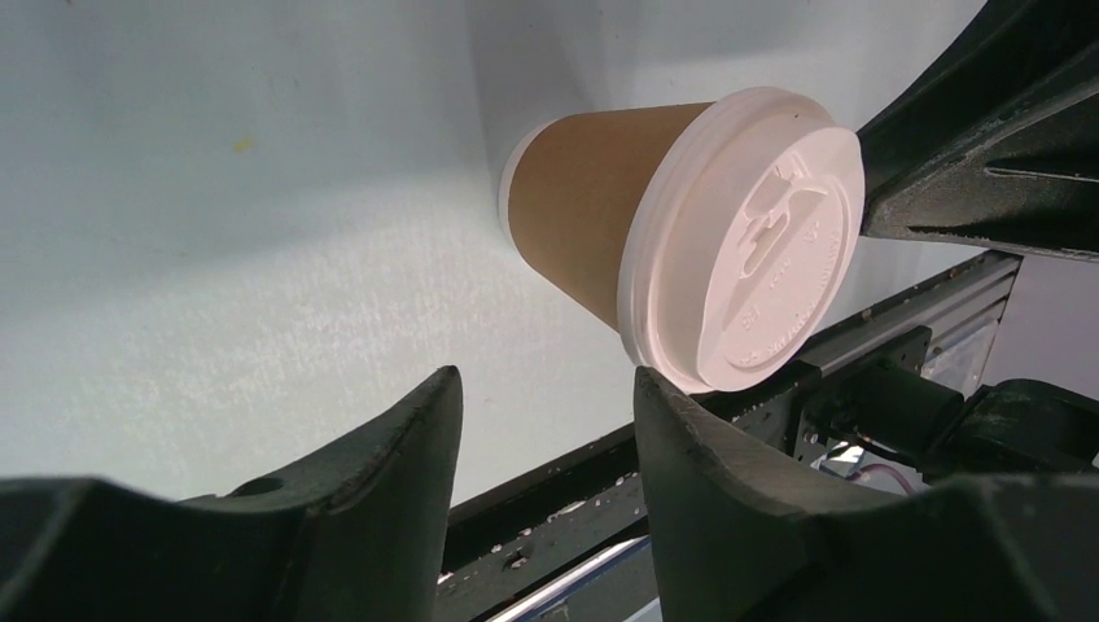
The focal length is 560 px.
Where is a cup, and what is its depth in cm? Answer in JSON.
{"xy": [681, 207], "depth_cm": 13.4}
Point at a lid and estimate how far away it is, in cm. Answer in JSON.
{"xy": [741, 239], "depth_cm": 13.9}
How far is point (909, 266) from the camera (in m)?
0.456
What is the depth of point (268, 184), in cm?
16.9
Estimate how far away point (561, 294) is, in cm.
25.0
